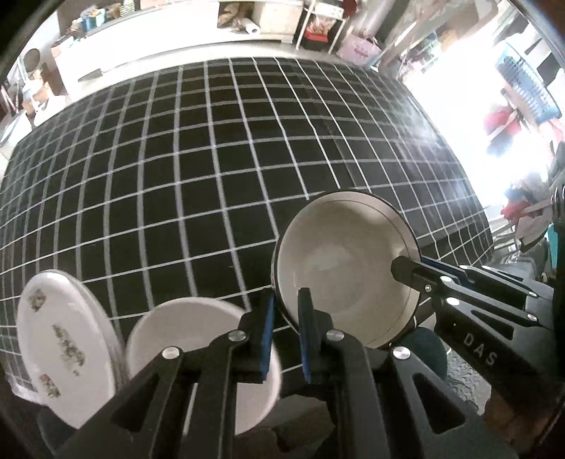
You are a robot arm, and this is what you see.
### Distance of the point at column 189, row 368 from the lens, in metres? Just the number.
0.062

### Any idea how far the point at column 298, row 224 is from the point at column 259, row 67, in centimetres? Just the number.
40.6

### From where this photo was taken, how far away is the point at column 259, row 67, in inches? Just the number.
13.8

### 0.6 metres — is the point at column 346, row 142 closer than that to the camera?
Yes.

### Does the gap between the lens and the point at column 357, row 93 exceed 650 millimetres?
No.

